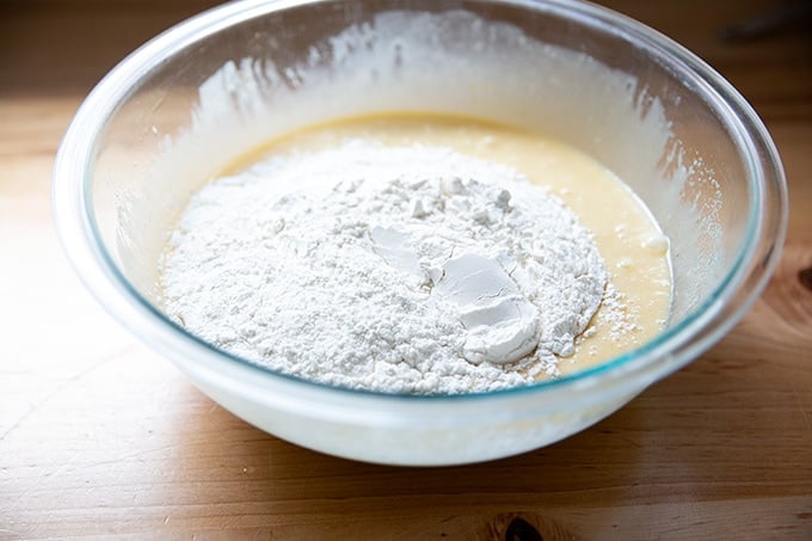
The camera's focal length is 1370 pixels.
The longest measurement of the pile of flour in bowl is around 0.14 m.
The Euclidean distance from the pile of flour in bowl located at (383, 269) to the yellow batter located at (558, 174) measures 0.10 m.
